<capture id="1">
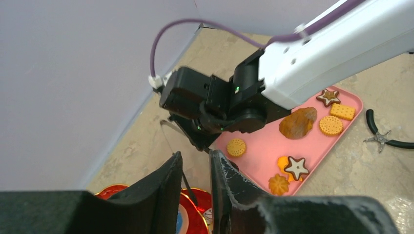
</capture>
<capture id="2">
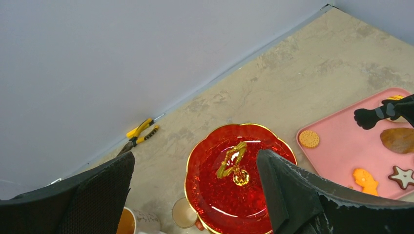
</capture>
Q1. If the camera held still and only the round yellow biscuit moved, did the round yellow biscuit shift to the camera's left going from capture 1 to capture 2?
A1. no

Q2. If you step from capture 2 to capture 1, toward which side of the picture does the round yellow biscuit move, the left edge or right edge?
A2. left edge

